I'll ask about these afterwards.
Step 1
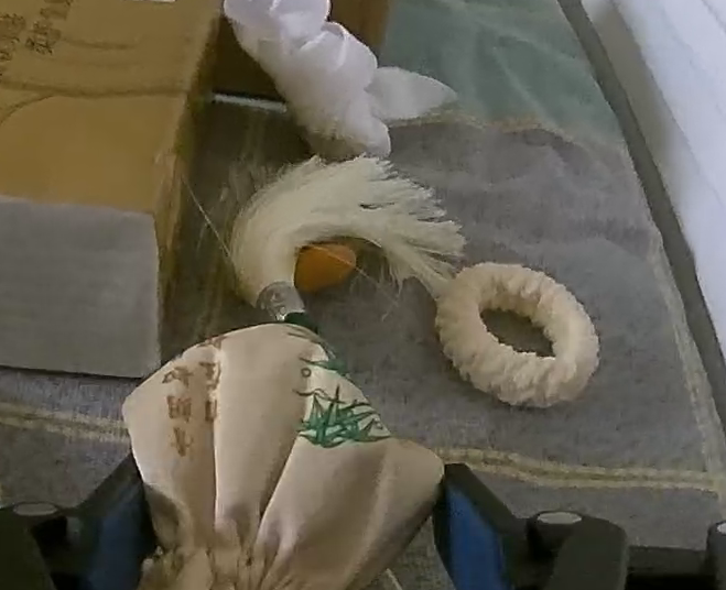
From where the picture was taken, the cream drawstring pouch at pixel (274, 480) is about 12.3 cm away.
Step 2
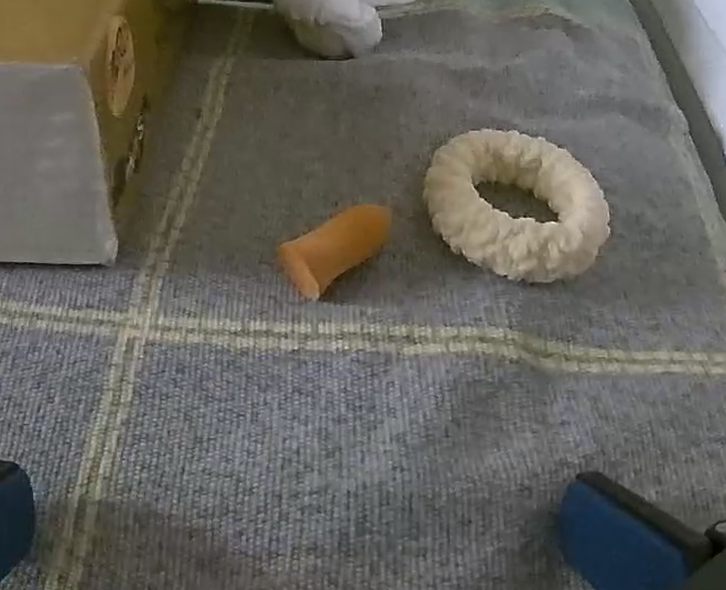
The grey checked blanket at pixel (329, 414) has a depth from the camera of 16.7 cm.
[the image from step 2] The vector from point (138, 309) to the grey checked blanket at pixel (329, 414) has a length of 5.2 cm.
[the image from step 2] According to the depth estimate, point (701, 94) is 28.3 cm from the camera.
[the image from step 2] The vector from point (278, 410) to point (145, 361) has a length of 3.1 cm.
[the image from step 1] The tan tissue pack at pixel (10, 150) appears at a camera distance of 17.4 cm.
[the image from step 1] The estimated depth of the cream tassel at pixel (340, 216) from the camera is 22.4 cm.
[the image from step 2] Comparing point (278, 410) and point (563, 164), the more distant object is point (563, 164).
